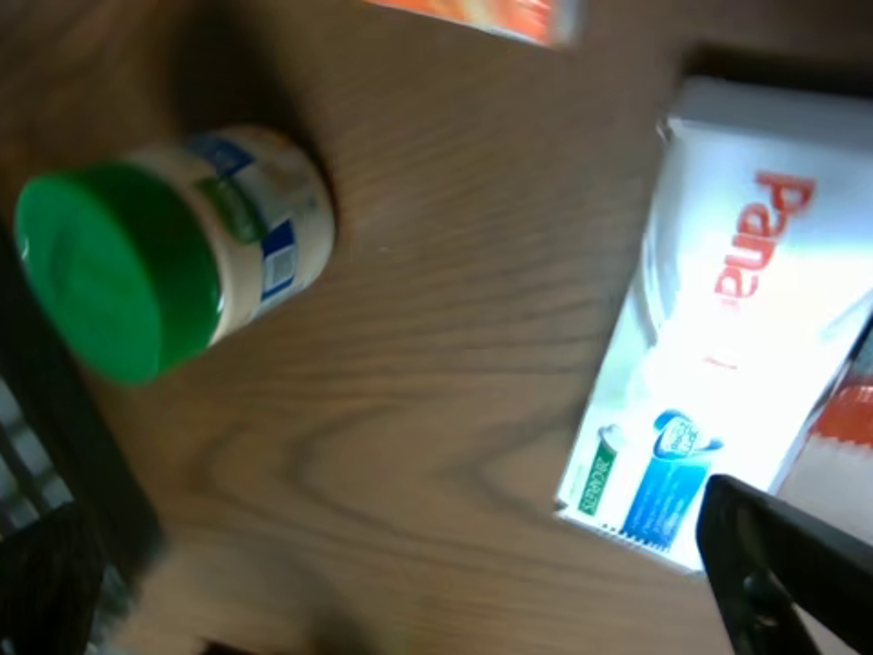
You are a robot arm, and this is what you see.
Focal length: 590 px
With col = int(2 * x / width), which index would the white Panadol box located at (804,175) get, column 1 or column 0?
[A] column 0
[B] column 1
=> B
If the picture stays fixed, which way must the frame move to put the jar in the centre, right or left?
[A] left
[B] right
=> A
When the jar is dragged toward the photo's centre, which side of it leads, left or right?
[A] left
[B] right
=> B
